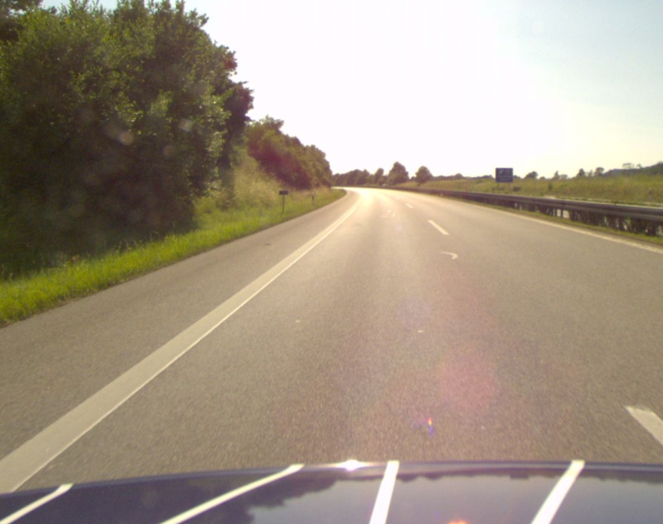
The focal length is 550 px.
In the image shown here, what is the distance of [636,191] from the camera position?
47.1 m

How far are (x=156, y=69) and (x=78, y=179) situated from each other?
605 cm

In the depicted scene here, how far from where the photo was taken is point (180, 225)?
2010 cm

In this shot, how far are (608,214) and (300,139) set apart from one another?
53.8 meters

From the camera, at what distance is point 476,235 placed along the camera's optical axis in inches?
612

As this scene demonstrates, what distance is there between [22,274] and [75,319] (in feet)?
18.1

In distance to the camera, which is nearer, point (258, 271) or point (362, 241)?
point (258, 271)

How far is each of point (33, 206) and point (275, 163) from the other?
4123 centimetres

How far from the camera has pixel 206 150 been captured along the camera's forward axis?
2262cm

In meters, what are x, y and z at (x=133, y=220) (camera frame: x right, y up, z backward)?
(-6.52, 1.51, -19.35)

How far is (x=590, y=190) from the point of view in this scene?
57415 millimetres

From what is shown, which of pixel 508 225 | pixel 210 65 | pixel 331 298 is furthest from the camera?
pixel 210 65

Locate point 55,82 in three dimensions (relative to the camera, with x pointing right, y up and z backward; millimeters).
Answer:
(-8177, 5460, -16928)

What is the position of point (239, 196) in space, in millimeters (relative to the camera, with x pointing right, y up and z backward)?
(-5346, 4099, -33719)

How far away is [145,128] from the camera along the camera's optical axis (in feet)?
54.1

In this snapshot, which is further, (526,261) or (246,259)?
(246,259)

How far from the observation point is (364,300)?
26.0 feet

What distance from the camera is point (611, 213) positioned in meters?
14.4

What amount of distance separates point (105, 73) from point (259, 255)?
966 cm

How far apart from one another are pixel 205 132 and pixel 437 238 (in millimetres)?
12797

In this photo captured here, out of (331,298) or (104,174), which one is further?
(104,174)

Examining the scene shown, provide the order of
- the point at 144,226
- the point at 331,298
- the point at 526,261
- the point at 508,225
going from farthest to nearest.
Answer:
1. the point at 144,226
2. the point at 508,225
3. the point at 526,261
4. the point at 331,298

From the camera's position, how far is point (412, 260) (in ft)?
37.5
